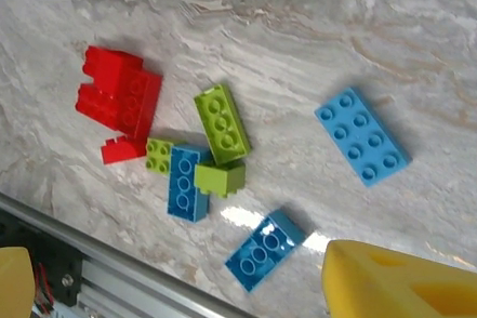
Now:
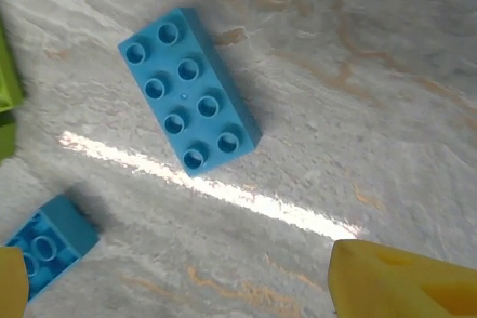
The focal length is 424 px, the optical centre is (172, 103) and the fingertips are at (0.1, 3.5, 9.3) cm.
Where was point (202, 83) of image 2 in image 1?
[369, 128]
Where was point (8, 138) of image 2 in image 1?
[241, 175]
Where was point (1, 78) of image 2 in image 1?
[239, 137]
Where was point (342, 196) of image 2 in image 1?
out of view
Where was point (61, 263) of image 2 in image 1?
[282, 252]
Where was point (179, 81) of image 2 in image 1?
[354, 128]
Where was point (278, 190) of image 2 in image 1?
[429, 196]
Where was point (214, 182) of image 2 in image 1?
[383, 194]
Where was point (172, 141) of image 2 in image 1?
[353, 164]
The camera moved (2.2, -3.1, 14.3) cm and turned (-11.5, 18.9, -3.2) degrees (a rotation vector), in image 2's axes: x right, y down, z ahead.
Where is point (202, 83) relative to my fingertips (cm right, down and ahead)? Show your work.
Same point in image 1: (369, 128)
Lens distortion: small
With the camera's turn undone = (369, 128) rotated by (11.5, -18.9, 3.2) degrees = (218, 50)
Disparity in y = 50 - 83 = -33 px
Pixels from centre = 50 - 103 = -53 px
Depth = (focal length · move down - pixels from centre · move ahead) / disparity = (424 · (-3.1) - (-53) · 14.3) / (-33) = (-1314.4 - (-757.9)) / (-33) = -556.5 / (-33) = 16.9 cm
Right of the camera = (x - centre x) · depth / focal length = (202 - 172) · 16.9 / 424 = 1.2 cm
Down from the camera = (y - centre y) · depth / focal length = (83 - 103) · 16.9 / 424 = -0.8 cm
From the fingertips = (right, down, depth) - fingertips = (1.2, -0.8, 16.9) - (0.1, 3.5, 9.3) = (1.1, -4.3, 7.6) cm
Between the fingers? no
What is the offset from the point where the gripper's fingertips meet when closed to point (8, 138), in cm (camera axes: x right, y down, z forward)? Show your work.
Same point in image 1: (241, 175)
Lens distortion: small
With the camera's turn undone = (241, 175) rotated by (11.5, -18.9, 3.2) degrees = (98, 88)
Disparity in x = 98 - 8 = 90 px
Pixels from centre = 98 - 172 = -74 px
Depth = (focal length · move right - pixels from centre · move ahead) / disparity = (424 · 2.2 - (-74) · 14.3) / 90 = (932.8 - (-1058.2)) / 90 = 1991 / 90 = 22.1 cm
Right of the camera = (x - centre x) · depth / focal length = (8 - 172) · 22.1 / 424 = -8.5 cm
Down from the camera = (y - centre y) · depth / focal length = (138 - 103) · 22.1 / 424 = 1.8 cm
From the fingertips = (right, down, depth) - fingertips = (-8.5, 1.8, 22.1) - (0.1, 3.5, 9.3) = (-8.6, -1.7, 12.8) cm
Between the fingers? no
